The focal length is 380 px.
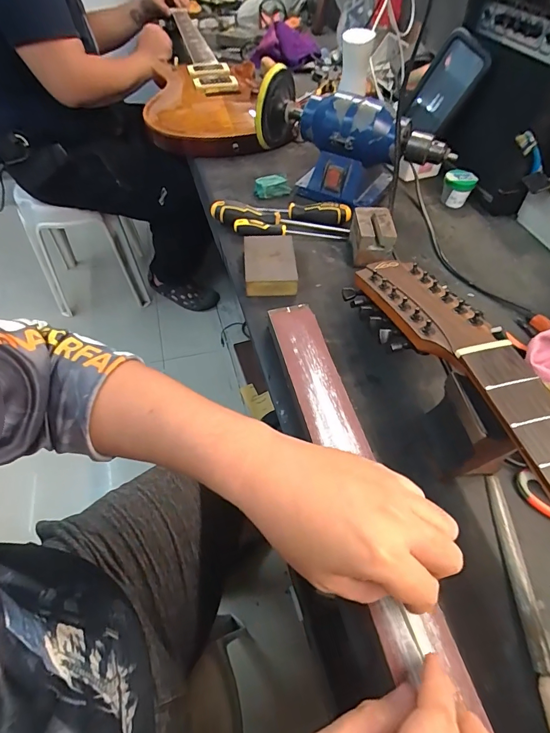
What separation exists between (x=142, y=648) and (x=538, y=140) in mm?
802

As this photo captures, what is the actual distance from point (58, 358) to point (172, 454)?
135 mm

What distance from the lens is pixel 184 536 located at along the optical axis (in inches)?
20.02

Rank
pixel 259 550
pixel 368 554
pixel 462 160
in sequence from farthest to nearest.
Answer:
1. pixel 259 550
2. pixel 462 160
3. pixel 368 554

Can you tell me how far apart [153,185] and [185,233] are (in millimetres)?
220

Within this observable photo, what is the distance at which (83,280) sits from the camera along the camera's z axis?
1764mm

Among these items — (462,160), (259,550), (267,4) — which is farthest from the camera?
(267,4)

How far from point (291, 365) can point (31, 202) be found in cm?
121.4

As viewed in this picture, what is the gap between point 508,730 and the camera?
26.4 cm

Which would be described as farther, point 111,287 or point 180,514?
point 111,287

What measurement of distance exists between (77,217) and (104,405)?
3.739 ft

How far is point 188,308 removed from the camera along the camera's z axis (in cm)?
156.0

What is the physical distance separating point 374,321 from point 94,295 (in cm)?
174.3

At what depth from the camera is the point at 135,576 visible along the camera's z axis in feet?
1.522

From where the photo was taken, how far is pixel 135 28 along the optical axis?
1282 millimetres

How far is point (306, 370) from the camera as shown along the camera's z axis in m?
0.416

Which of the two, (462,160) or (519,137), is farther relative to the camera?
(462,160)

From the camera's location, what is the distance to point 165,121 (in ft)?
2.781

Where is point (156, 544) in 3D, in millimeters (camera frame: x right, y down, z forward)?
(-150, 226, 488)

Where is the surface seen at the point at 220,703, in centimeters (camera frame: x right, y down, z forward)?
(-7.5, 46.7, 53.3)

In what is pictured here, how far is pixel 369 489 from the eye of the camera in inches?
9.87

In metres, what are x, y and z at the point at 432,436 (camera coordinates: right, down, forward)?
(0.152, 0.068, 0.371)

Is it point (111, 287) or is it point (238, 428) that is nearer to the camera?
point (238, 428)
